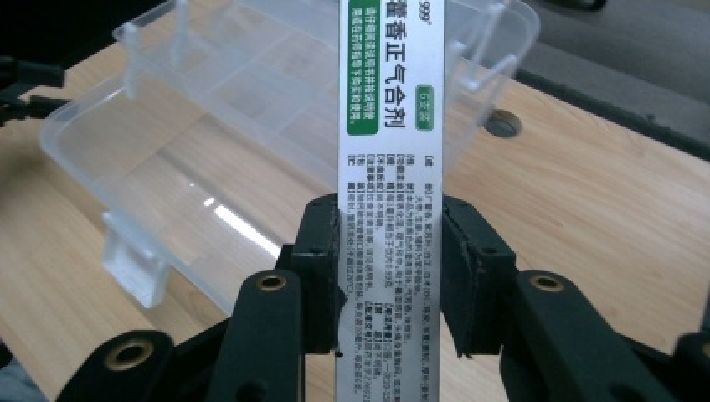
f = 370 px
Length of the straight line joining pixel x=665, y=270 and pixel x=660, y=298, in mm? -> The distance from pixel x=665, y=270 to pixel x=660, y=298 is 32 millimetres.
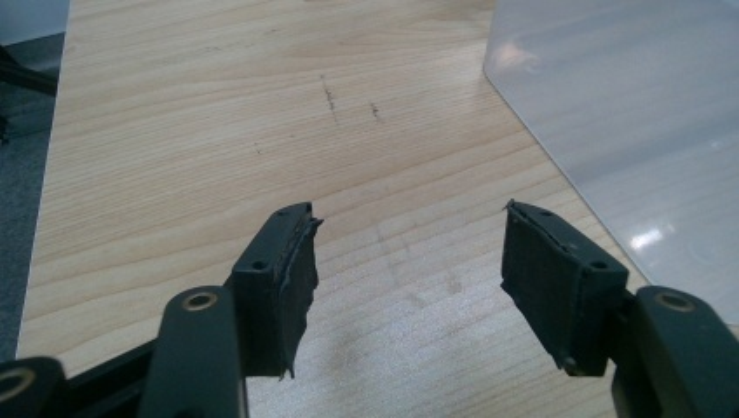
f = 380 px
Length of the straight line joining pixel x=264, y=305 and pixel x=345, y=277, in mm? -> The distance from pixel x=264, y=305 to pixel x=345, y=277 is 84 millimetres.
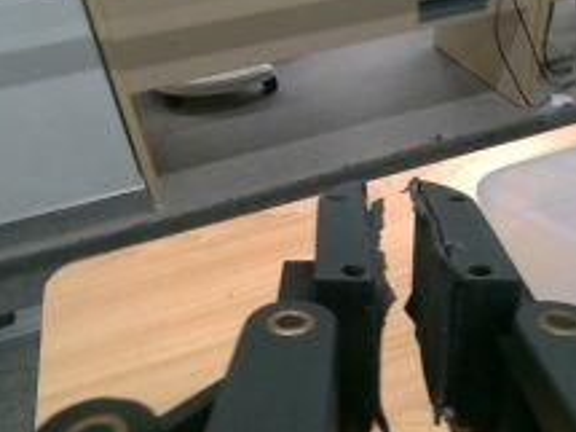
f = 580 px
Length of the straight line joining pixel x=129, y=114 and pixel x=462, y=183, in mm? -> The distance from pixel x=129, y=114 to pixel x=462, y=183 is 1088 millimetres.
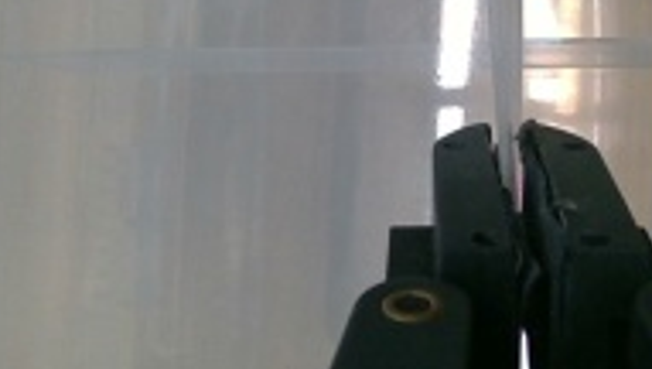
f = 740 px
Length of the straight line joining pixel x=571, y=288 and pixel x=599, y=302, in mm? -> The distance from pixel x=571, y=288 to pixel x=599, y=302 is 3 millimetres.
